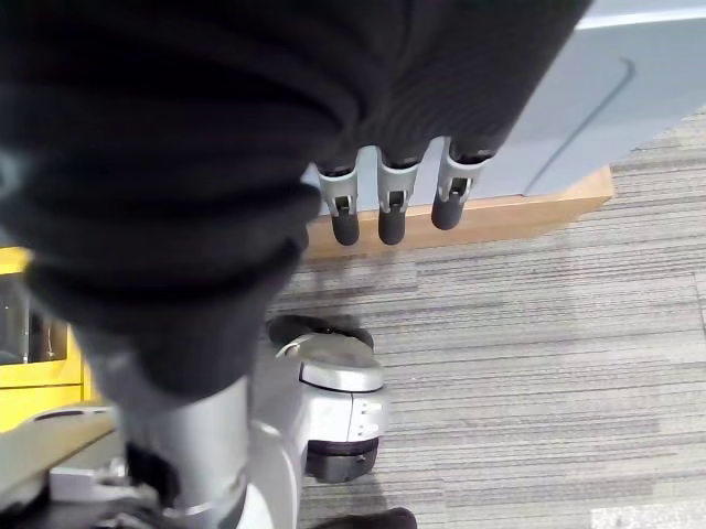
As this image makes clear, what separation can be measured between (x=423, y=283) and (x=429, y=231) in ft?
0.426

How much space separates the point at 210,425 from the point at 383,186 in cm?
12.6

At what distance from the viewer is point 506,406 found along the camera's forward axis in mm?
597

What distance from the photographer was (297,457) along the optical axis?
18.9cm

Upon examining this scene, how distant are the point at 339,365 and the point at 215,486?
0.224 metres

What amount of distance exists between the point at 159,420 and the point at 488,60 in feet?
0.349

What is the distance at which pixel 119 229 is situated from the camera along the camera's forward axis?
0.052 meters

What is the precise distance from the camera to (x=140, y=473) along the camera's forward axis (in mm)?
93

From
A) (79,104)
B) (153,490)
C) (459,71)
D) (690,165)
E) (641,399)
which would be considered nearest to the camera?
(79,104)

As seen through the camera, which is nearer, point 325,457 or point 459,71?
point 459,71

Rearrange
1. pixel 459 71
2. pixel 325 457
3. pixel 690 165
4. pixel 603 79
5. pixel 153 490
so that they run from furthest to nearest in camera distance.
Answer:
pixel 690 165 > pixel 325 457 > pixel 603 79 > pixel 153 490 > pixel 459 71

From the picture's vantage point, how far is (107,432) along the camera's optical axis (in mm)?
126

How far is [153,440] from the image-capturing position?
8.5 centimetres

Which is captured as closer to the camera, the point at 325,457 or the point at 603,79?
the point at 603,79

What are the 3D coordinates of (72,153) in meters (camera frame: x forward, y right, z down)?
(0.048, -0.036, -0.018)

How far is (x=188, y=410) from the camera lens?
3.17 inches

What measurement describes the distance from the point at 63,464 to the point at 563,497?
715 mm

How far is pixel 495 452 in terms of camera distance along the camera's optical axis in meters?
0.589

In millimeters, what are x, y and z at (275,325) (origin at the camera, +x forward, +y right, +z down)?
(606, -106, 77)

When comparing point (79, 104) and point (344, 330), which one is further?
point (344, 330)

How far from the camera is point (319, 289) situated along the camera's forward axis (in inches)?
25.64

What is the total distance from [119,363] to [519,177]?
0.412 metres

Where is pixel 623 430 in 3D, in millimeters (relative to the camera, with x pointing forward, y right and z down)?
(573, 474, 246)
